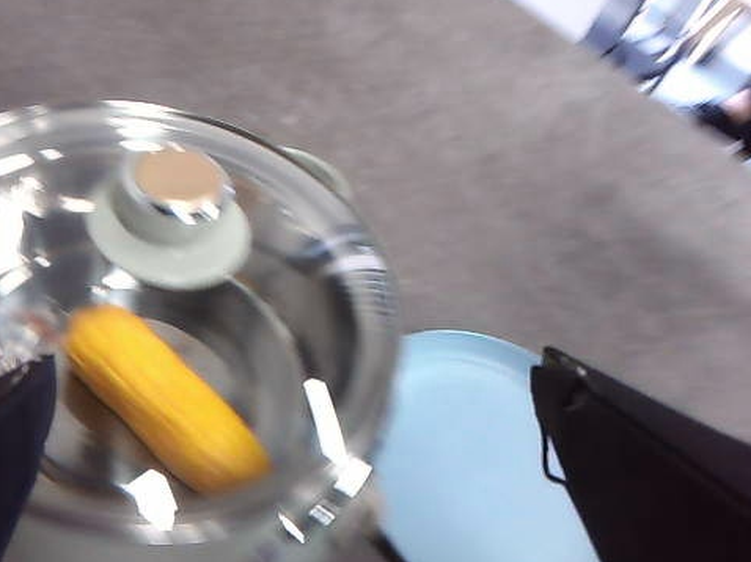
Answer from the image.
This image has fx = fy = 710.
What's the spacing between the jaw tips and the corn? The straight-line distance between the gripper tips and the corn is 23.6 cm.
